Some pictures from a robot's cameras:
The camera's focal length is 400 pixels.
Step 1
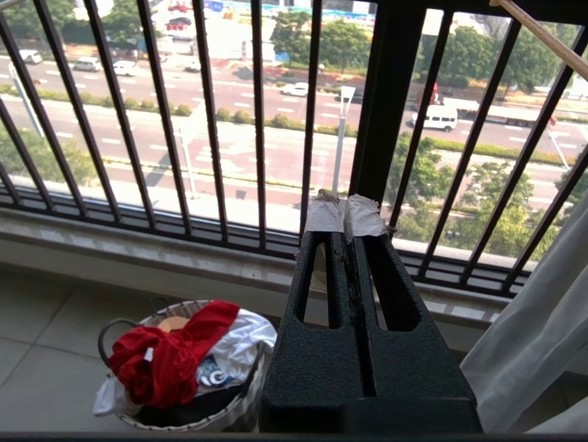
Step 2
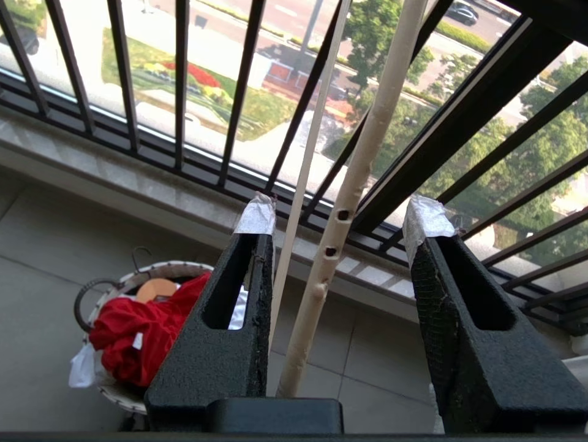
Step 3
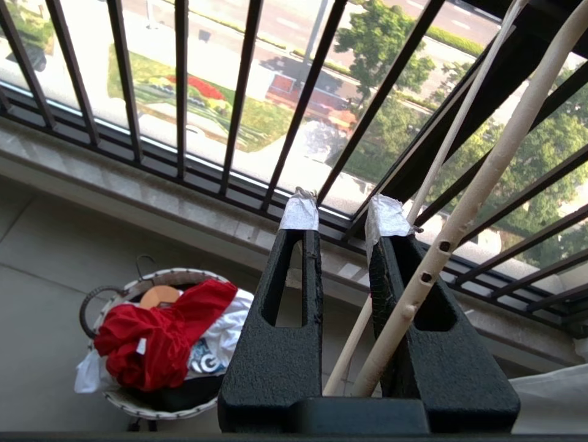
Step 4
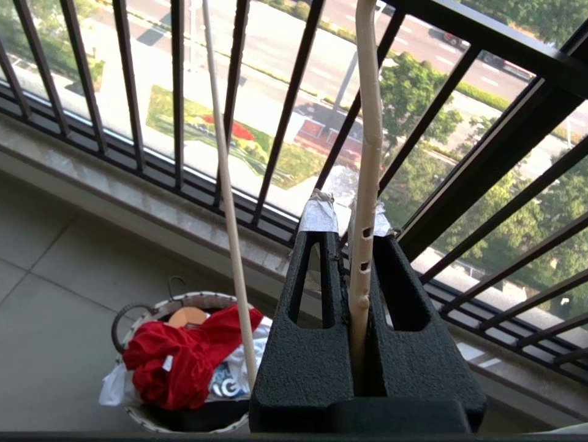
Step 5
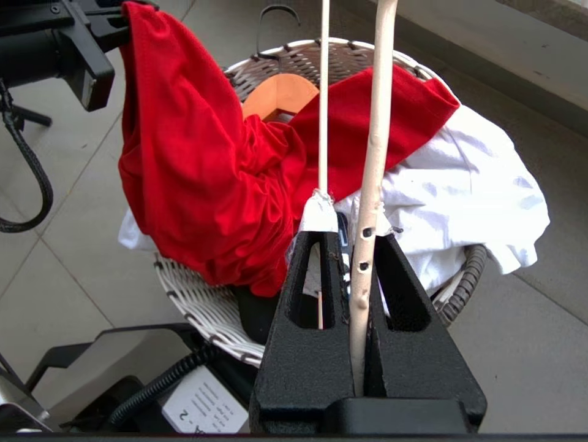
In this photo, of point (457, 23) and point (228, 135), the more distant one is point (457, 23).
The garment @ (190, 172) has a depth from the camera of 32.8 cm.
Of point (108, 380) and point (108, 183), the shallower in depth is point (108, 380).
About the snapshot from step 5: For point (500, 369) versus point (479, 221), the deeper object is point (500, 369).
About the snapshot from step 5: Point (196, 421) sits 51.7 cm from the camera.
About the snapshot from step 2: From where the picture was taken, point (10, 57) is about 101.0 cm away.
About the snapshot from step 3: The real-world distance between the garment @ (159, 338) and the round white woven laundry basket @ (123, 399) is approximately 17.4 cm.
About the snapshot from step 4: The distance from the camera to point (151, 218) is 122.3 cm.
